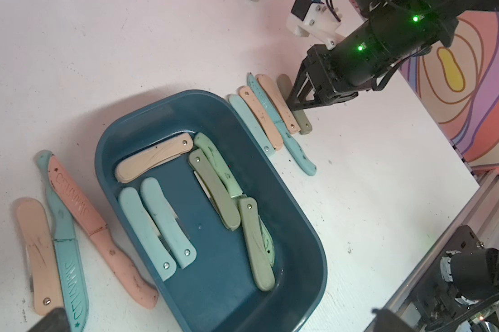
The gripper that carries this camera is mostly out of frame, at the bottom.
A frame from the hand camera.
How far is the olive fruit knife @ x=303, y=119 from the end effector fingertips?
39.4 centimeters

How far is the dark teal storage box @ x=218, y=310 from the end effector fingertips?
23.6 centimeters

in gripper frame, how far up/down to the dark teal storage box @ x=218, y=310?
down 18.5 centimeters

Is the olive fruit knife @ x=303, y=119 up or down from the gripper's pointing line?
down

